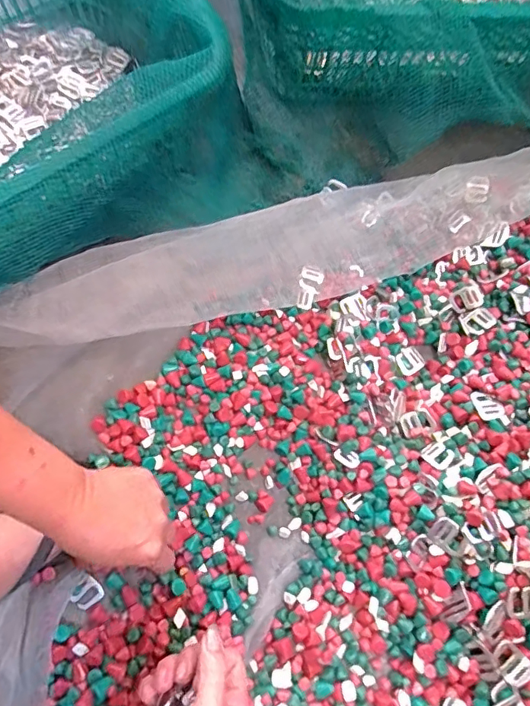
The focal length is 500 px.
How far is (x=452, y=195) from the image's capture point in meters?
0.605

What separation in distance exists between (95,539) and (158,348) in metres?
0.213

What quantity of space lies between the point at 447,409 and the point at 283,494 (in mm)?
192

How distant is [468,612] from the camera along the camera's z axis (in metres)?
0.438

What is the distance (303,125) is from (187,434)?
1.457ft

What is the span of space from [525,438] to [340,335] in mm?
205

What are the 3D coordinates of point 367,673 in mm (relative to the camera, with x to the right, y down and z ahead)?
(91, 286, 447)

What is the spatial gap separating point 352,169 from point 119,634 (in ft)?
1.896

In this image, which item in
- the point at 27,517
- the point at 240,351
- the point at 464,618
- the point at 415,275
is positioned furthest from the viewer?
the point at 415,275

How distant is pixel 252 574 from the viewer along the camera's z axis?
46.9 cm

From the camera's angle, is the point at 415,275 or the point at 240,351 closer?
the point at 240,351

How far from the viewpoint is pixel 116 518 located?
385mm

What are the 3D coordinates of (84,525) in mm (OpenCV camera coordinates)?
(-134, 127, 371)

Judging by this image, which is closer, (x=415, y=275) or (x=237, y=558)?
(x=237, y=558)

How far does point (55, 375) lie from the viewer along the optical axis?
511mm

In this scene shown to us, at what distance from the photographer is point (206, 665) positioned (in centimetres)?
34.9

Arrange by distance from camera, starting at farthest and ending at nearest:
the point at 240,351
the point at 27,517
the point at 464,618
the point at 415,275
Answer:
the point at 415,275
the point at 240,351
the point at 464,618
the point at 27,517

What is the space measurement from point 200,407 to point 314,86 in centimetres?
45.1

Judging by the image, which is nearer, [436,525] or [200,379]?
[436,525]

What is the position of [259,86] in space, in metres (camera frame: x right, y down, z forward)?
(-0.007, -0.347, 0.653)

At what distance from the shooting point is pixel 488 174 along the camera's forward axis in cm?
60.5

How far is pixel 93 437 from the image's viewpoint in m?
0.500

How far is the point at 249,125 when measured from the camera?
0.629 metres
